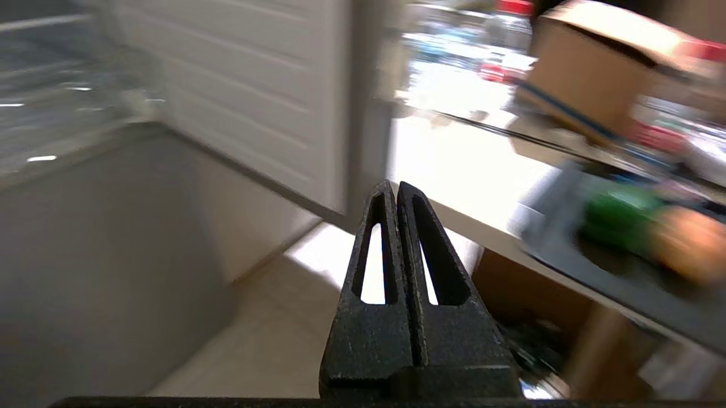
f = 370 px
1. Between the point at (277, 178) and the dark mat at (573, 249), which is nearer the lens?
The dark mat at (573, 249).
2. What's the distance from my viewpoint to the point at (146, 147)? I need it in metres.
Approx. 0.74 metres.
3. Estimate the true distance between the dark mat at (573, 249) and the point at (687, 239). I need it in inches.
Approx. 5 inches.
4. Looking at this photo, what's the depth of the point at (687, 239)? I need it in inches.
Approx. 16 inches.
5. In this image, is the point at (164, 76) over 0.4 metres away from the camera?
Yes.
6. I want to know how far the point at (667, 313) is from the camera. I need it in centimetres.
Approx. 38 centimetres.
